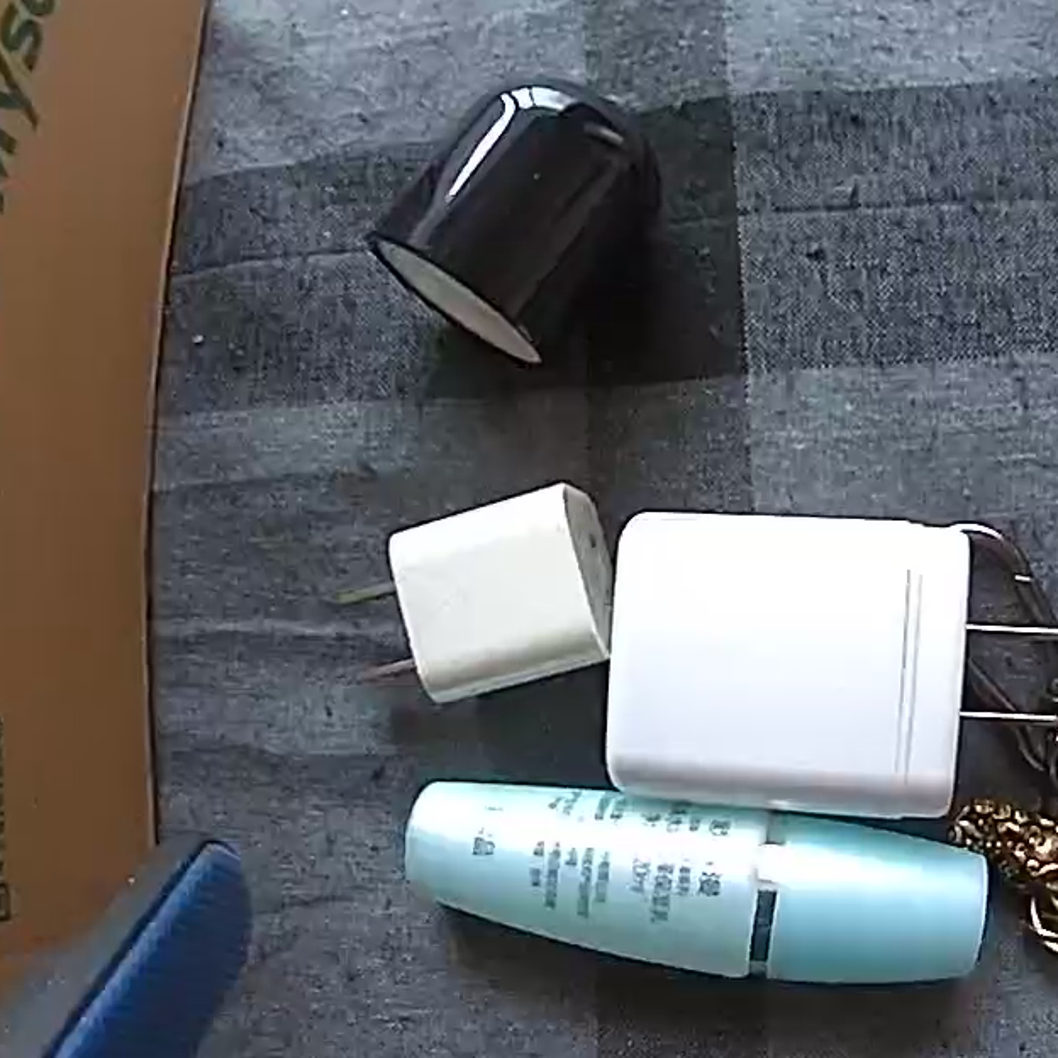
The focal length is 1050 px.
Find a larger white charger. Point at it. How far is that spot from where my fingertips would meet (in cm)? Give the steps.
Where the fingertips would meet: at (692, 826), depth ≈ 12.9 cm
Larger white charger: at (789, 662), depth ≈ 14.3 cm
Forward = object depth − fingertip depth = 14.3 − 12.9 = 1.4 cm
Right of the fingertips ≈ 1.3 cm
Down from the fingertips ≈ -1.9 cm
Total distance = √(forward² + right² + down²) = √(1.4² + 1.3² + (-1.9)²) = 2.7 cm
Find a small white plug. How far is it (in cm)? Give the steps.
Location: (501, 594)
Edges: (482, 508), (532, 681)
Apparent span = √((532 − 482)² + (681 − 508)²) = 180 px
Actual span ≈ 2.7 cm
Depth = focal length × actual span ÷ apparent span = 1050 × 2.7 ÷ 180 = 15.8 cm
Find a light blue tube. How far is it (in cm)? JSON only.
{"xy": [704, 882], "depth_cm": 14.0}
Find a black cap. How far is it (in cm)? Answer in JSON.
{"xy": [526, 221], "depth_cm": 15.3}
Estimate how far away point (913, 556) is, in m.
0.142
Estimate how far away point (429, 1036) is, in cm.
15.8
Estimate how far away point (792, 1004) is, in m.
0.152
